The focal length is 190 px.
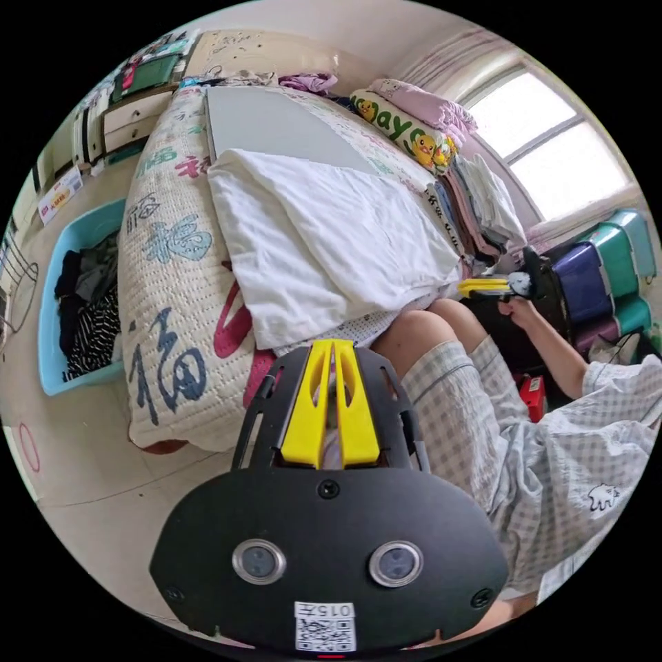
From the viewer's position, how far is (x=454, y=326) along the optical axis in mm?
352

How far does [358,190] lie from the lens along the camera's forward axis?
1.067 feet

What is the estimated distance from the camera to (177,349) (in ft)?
0.45

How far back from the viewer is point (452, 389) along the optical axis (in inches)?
9.54

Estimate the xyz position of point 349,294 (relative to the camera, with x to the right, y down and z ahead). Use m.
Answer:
(0.018, -0.049, 0.216)

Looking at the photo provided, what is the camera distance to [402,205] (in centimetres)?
38.4

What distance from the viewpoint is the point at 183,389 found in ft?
0.44

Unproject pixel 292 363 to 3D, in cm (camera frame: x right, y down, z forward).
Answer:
(-2.1, 1.4, 10.1)

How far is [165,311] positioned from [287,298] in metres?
0.12

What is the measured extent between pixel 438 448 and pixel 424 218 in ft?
1.70

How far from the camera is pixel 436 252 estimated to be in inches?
15.78

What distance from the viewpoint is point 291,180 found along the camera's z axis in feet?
0.75

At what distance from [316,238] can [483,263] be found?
2.580ft

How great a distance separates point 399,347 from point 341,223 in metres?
0.21

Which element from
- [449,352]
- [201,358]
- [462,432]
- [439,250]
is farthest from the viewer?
[439,250]

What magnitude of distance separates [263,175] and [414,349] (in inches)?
13.61

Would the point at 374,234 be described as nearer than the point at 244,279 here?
No

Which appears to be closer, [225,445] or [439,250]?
[225,445]

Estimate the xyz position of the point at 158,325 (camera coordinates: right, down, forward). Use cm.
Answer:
(-16.0, -1.1, 13.4)

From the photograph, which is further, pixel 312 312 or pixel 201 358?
pixel 312 312

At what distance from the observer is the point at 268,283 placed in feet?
0.60

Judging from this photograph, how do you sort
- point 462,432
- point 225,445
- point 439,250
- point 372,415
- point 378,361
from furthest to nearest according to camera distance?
point 439,250
point 462,432
point 225,445
point 378,361
point 372,415

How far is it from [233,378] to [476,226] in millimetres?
862
